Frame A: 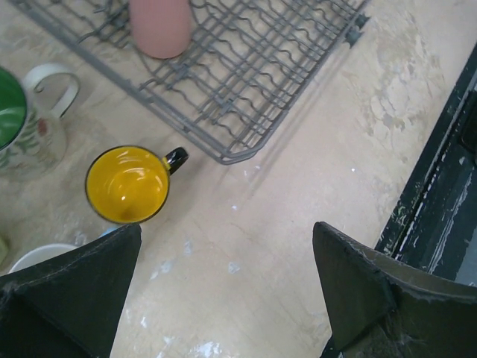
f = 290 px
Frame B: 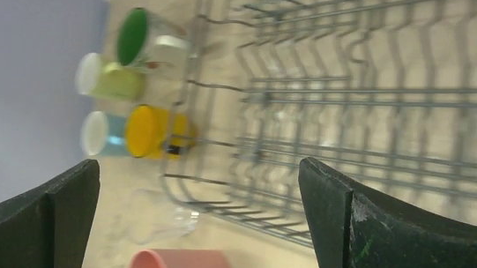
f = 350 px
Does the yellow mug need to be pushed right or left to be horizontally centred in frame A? right
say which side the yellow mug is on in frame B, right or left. left
